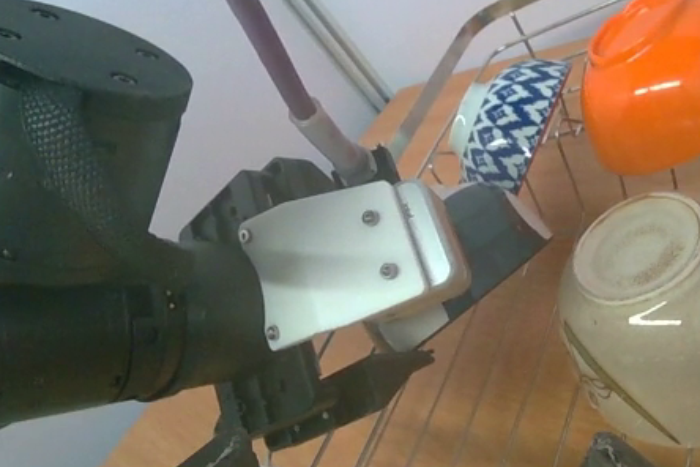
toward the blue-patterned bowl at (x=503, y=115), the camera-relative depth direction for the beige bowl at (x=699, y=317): farther
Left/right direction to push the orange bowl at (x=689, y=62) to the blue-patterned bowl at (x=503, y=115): left.
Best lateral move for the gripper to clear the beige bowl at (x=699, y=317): left.
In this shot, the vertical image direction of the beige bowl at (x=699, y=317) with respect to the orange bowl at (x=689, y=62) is down.
